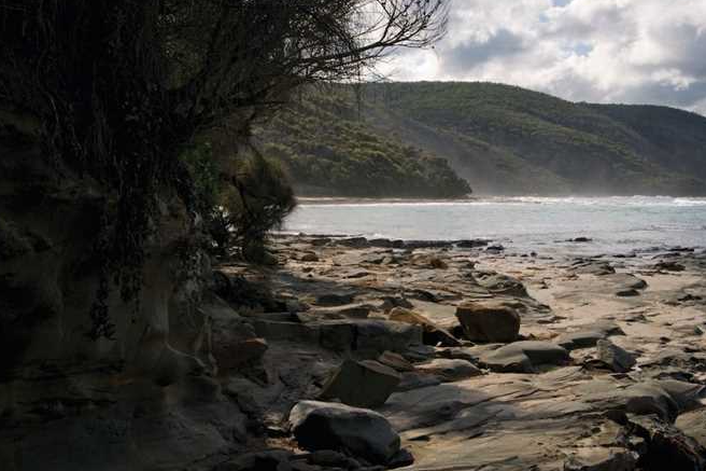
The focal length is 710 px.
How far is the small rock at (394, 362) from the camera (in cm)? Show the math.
Edges: (381, 353), (412, 370)
Real size ~ 31.1 cm
Size in pixels = sqrt((412 - 381)**2 + (370 - 353)**2) = 35 px
Depth = focal length * real size / size in pixels = 710 * 31.1 / 35 = 630.9 cm
